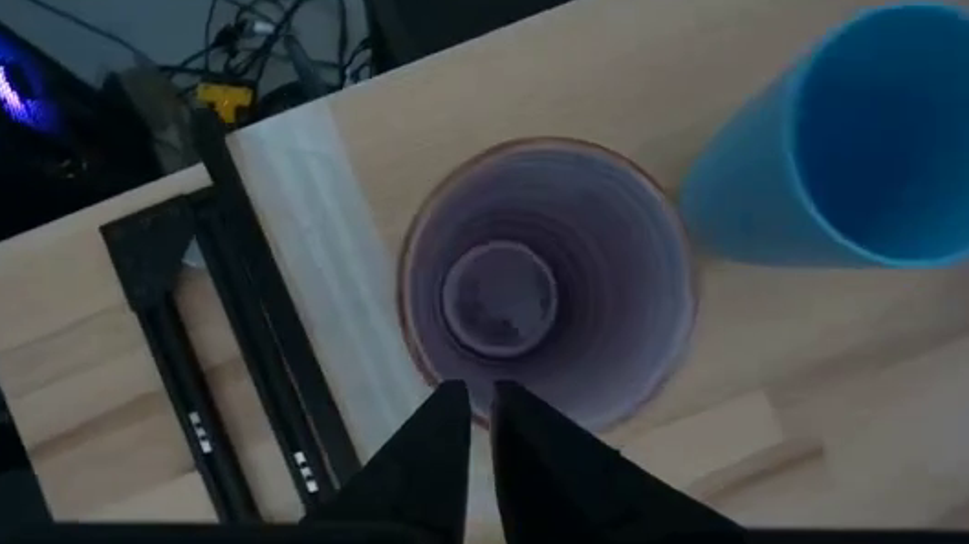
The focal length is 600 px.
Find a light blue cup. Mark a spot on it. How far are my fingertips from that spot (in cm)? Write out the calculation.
Where the fingertips would meet: at (490, 415), depth ~ 11.0 cm
Light blue cup: at (856, 171), depth ~ 21.9 cm
Ahead = object depth - fingertip depth = 21.9 - 11.0 = 10.9 cm
Right of the fingertips ~ 14.7 cm
Down from the fingertips ~ -7.2 cm
Straight-line distance = sqrt(ahead**2 + right**2 + down**2) = sqrt(10.9**2 + 14.7**2 + (-7.2)**2) = 19.7 cm
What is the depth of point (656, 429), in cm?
42.1
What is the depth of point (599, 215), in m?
0.196
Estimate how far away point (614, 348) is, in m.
0.202
